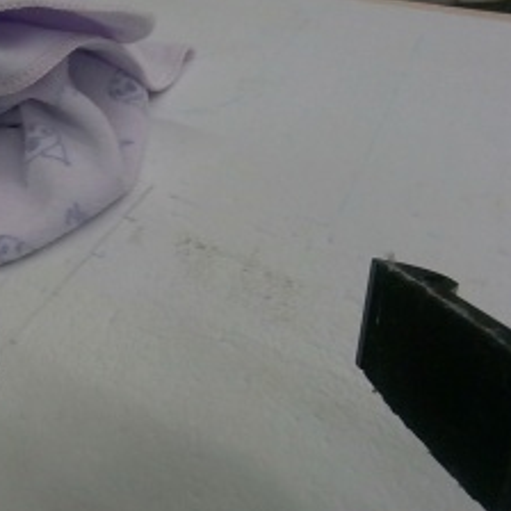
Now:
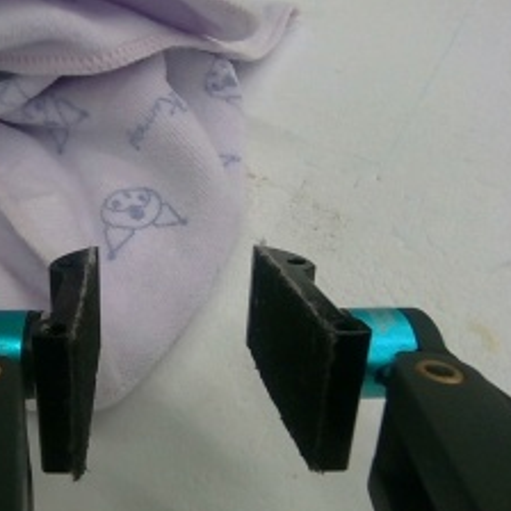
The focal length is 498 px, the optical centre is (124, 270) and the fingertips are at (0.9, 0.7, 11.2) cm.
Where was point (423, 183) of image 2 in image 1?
[374, 242]
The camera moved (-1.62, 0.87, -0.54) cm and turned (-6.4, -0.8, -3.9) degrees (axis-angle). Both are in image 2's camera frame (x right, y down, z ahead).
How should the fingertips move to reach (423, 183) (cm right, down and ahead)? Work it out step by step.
Match in image 1: (374, 242)
Lens distortion: small
Without the rotation = (374, 242) rotated by (6.4, 0.8, 3.9) degrees = (389, 203)
Disparity in x = 389 - 423 = -34 px
Pixels from centre = 389 - 124 = 265 px
Depth = (focal length × move right - pixels from centre × move ahead) / disparity = (498 × (-1.62) - 265 × (-0.54)) / (-34) = (-806.76 - (-143.1)) / (-34) = -663.66 / (-34) = 19.5 cm
Right of the camera = (x - centre x) × depth / focal length = (423 - 124) × 19.5 / 498 = 11.7 cm
Down from the camera = (y - centre y) × depth / focal length = (183 - 270) × 19.5 / 498 = -3.4 cm
From the fingertips = (right, down, depth) - fingertips = (11.7, -3.4, 19.5) - (0.9, 0.7, 11.2) = (10.8, -4.1, 8.3) cm
Would the fingertips close on that exact spot? no
